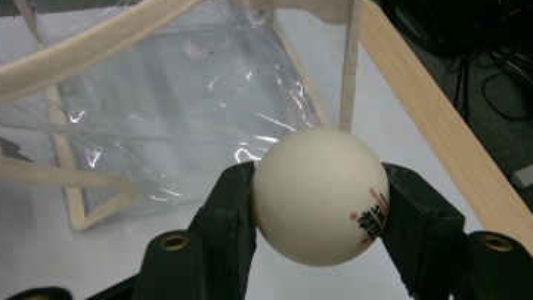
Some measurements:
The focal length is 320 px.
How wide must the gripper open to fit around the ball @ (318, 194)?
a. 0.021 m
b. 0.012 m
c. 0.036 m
c
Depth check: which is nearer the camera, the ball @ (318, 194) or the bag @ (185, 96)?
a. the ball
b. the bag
a
